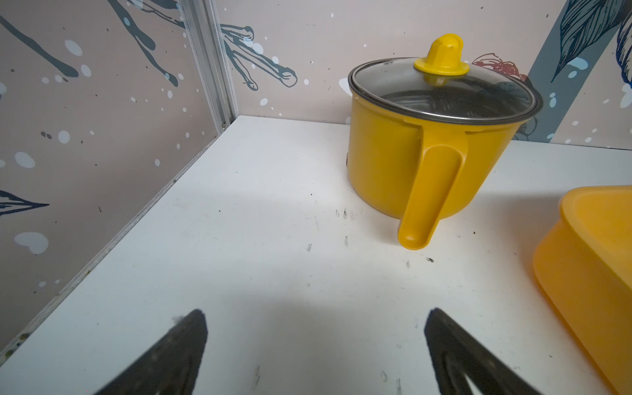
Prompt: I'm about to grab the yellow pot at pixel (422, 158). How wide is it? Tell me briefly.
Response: About 6.3 in, judging by the image.

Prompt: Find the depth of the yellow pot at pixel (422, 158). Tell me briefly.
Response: Roughly 6.1 in.

